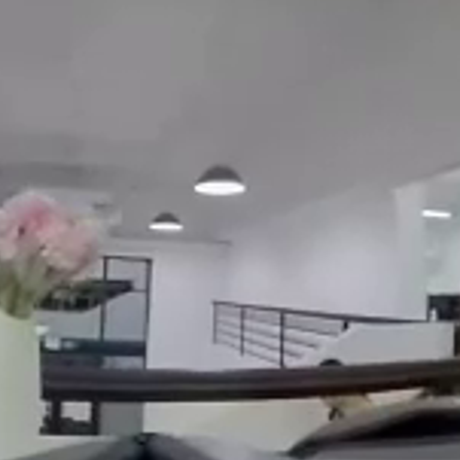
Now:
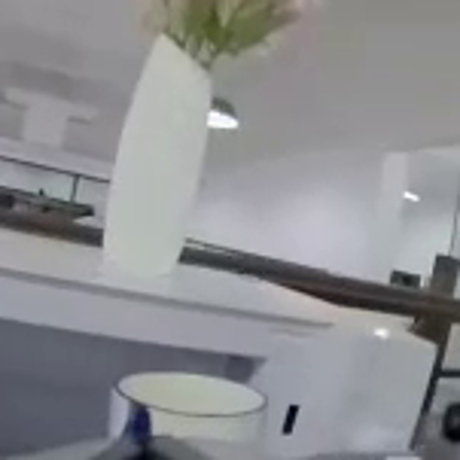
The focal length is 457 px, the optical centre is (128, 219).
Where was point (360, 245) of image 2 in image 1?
[392, 275]
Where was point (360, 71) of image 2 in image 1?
[352, 111]
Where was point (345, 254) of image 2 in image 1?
[378, 290]
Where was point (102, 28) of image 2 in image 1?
[97, 119]
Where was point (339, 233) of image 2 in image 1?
[370, 265]
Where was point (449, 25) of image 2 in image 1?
[426, 49]
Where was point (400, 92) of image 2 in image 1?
[394, 125]
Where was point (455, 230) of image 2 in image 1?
out of view
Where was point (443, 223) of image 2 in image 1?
out of view
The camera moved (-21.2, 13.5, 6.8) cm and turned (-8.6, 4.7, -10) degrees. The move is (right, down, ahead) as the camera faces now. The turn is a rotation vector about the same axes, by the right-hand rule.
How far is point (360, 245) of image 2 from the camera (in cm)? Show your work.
In image 1: (392, 275)
Lens distortion: too large to triangulate
Depth by eye ≈ 431.4 cm
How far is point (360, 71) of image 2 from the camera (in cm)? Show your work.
In image 1: (352, 111)
Lens distortion: too large to triangulate
Depth by eye ≈ 410.4 cm
